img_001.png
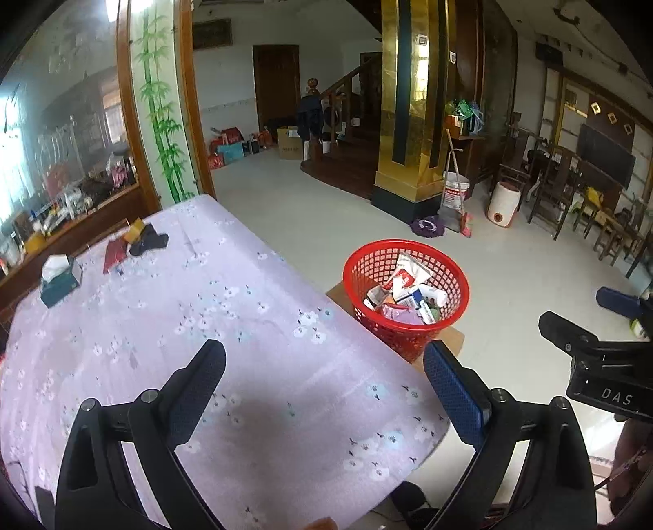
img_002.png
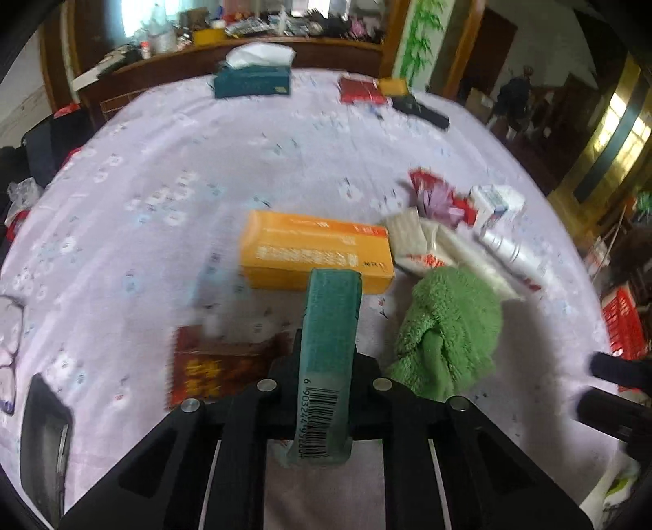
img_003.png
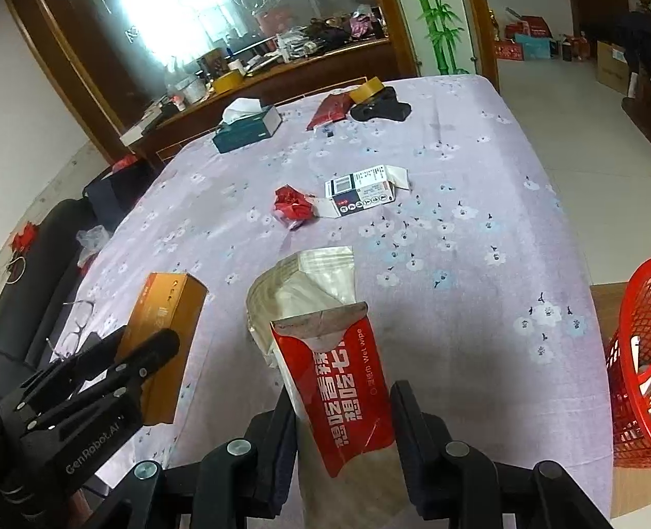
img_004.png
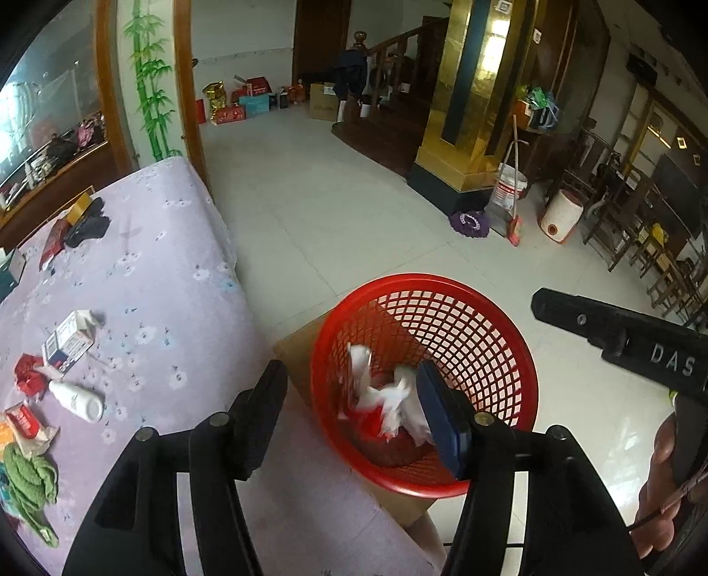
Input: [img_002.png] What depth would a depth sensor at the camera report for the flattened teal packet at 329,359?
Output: about 8.0 centimetres
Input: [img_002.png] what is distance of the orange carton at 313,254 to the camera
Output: about 16.4 centimetres
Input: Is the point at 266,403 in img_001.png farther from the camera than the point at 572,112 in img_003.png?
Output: no
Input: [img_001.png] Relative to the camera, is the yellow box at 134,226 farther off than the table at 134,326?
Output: yes
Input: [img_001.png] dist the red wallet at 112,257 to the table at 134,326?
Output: about 29.0 centimetres
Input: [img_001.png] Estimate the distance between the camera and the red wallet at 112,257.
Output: about 48.1 centimetres
